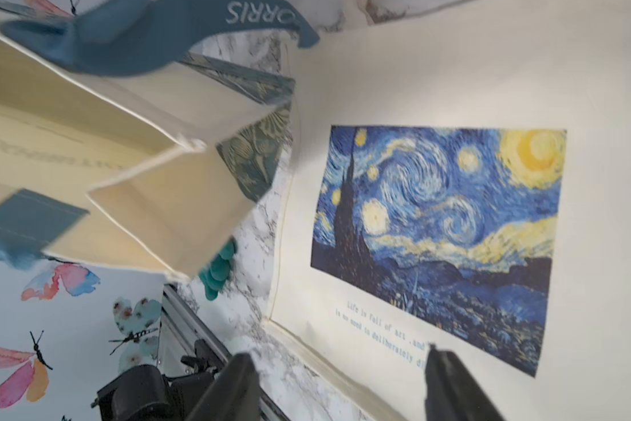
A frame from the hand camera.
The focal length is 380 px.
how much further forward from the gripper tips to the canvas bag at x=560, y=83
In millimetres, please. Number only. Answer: 175
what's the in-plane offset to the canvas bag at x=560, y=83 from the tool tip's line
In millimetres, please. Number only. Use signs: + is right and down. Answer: (141, -20)
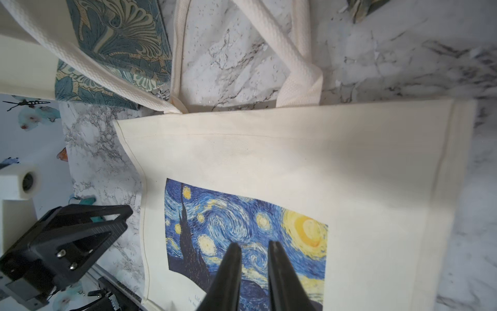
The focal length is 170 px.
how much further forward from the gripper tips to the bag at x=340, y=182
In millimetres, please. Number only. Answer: 57
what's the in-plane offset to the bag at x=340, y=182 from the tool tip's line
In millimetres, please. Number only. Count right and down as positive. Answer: (74, -5)
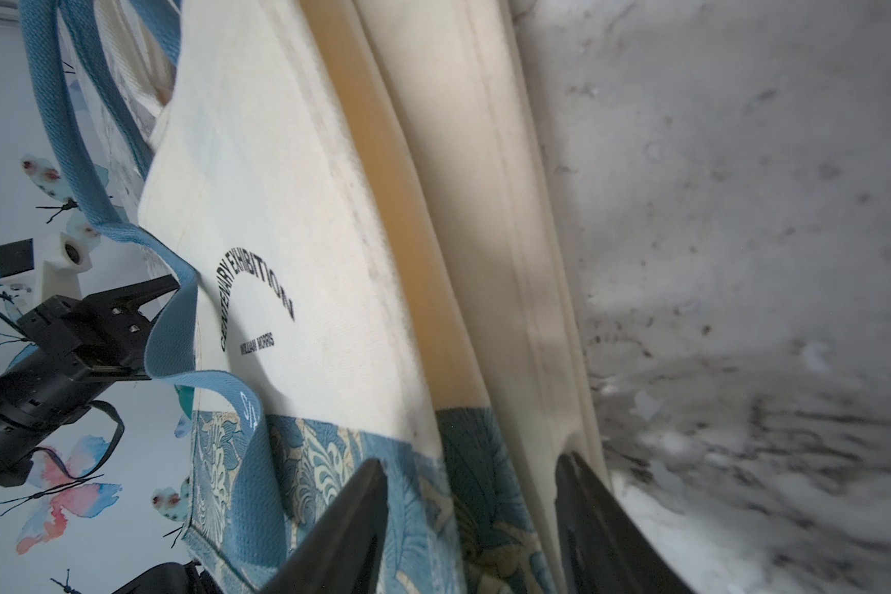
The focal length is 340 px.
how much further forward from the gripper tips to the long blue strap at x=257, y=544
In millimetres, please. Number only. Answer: 33
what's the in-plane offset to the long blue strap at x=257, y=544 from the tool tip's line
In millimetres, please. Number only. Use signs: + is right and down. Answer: (-100, 90)
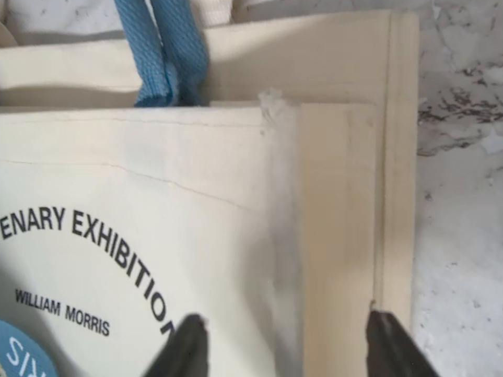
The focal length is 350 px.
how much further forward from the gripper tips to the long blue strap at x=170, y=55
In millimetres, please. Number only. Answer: 87
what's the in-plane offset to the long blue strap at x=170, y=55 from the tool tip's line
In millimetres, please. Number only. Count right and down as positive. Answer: (-48, -50)
